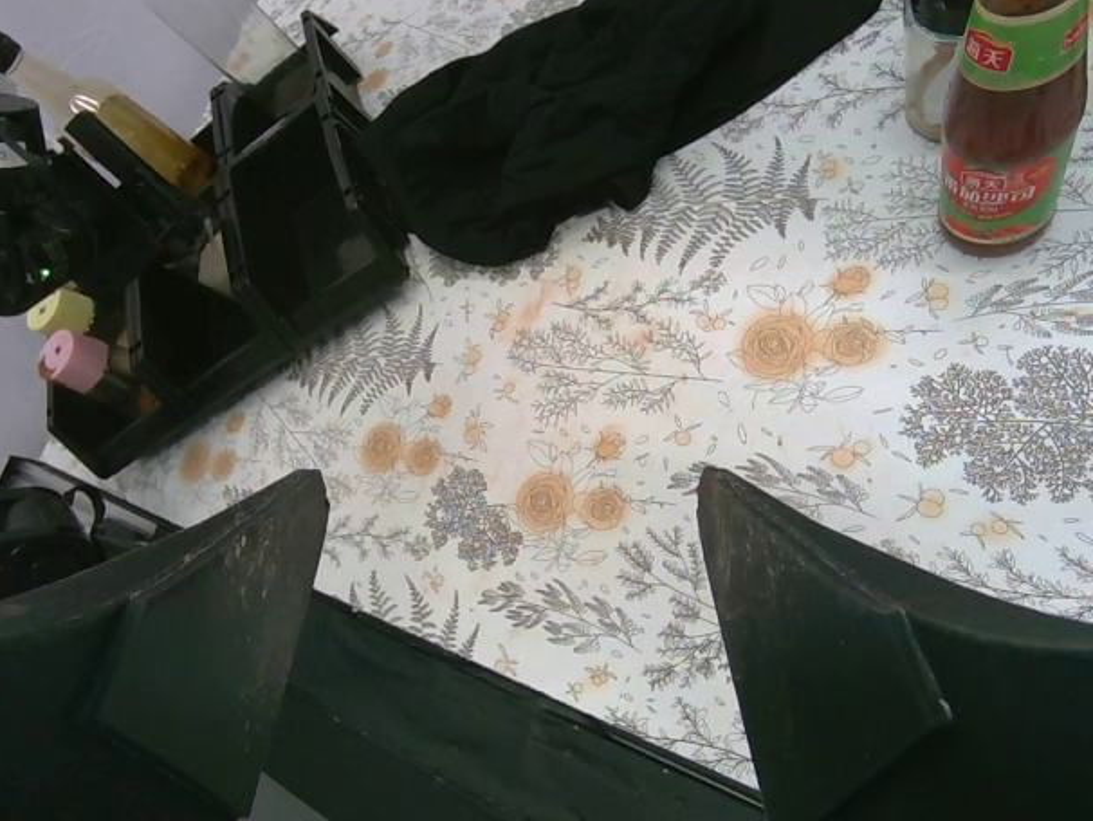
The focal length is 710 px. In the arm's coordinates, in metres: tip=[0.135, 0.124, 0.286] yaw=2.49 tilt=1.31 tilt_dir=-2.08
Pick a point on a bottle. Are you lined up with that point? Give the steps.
Bottle: at (1014, 107)
Going straight down, the gripper lands at: (765, 614)
Offset right in the picture: about 0.144 m
Offset up in the picture: about 0.179 m
Picture right, in the arm's axes = (cos(yaw), sin(yaw)) = (cos(2.49), sin(2.49)) = (-0.795, 0.606)
Picture up, in the arm's axes = (-sin(yaw), cos(yaw)) = (-0.606, -0.795)
Move = offset right * picture right + offset up * picture up = 0.144 * (-0.795, 0.606) + 0.179 * (-0.606, -0.795) = (-0.223, -0.055) m
New position = tip + move = (0.135, 0.124) + (-0.223, -0.055) = (-0.088, 0.069) m
Length of the move = sqrt((-0.223)^2 + (-0.055)^2) = 0.230 m
Lined up (within 0.02 m)? 0.230 >= 0.02, so no
